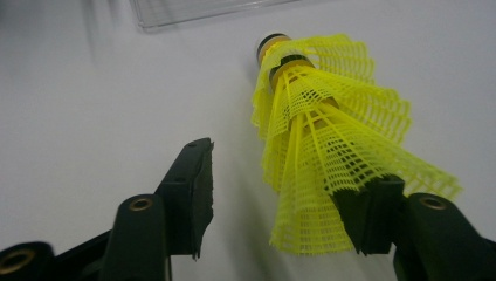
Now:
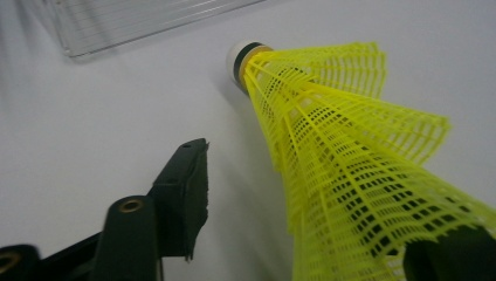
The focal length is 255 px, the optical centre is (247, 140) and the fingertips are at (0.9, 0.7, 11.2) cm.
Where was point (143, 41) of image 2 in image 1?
[200, 22]
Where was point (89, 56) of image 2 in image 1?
[157, 29]
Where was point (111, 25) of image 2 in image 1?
[176, 6]
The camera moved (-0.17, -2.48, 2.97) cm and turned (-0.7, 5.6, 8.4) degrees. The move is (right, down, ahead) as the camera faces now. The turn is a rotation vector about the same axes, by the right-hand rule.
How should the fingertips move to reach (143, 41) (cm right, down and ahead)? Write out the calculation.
In image 1: (200, 22)
Lens distortion: small
Corrected for the turn = (200, 22) rotated by (0.7, -5.6, -8.4) degrees = (156, 25)
Parallax in y = 25 − 41 = -16 px
Pixels from centre = 25 − 140 = -115 px
Depth = (focal length × move down − pixels from centre × move ahead) / parallax = (255 × (-2.48) − (-115) × 2.97) / (-16) = (-632.4 − (-341.55)) / (-16) = -290.85 / (-16) = 18.2 cm
Right of the camera = (x − centre x) × depth / focal length = (143 − 247) × 18.2 / 255 = -7.4 cm
Down from the camera = (y − centre y) × depth / focal length = (41 − 140) × 18.2 / 255 = -7.1 cm
Offset = (right, down, depth) − fingertips = (-7.4, -7.1, 18.2) − (0.9, 0.7, 11.2) = (-8.3, -7.8, 7.0) cm
Is that point where the fingertips would close? no
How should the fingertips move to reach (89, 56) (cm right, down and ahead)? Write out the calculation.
In image 1: (157, 29)
Lens distortion: small
Corrected for the turn = (157, 29) rotated by (0.7, -5.6, -8.4) degrees = (111, 37)
Parallax in x = 111 − 89 = 22 px
Pixels from centre = 111 − 247 = -136 px
Depth = (focal length × move right − pixels from centre × move ahead) / parallax = (255 × (-0.17) − (-136) × 2.97) / 22 = (-43.35 − (-403.92)) / 22 = 360.57 / 22 = 16.4 cm
Right of the camera = (x − centre x) × depth / focal length = (89 − 247) × 16.4 / 255 = -10.2 cm
Down from the camera = (y − centre y) × depth / focal length = (56 − 140) × 16.4 / 255 = -5.4 cm
Offset = (right, down, depth) − fingertips = (-10.2, -5.4, 16.4) − (0.9, 0.7, 11.2) = (-11.1, -6.1, 5.2) cm
Is that point where the fingertips would close? no
